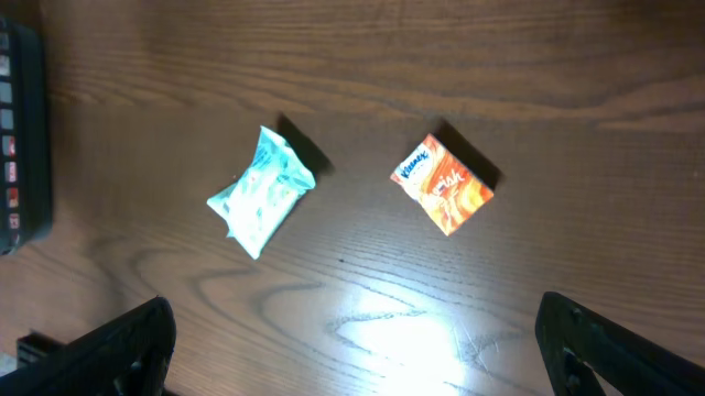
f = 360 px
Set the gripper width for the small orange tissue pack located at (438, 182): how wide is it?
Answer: 4.7 centimeters.
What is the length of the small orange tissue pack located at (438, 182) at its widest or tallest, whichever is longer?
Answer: 6.9 centimeters.
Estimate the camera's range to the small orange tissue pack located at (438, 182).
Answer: 29.4 centimeters.
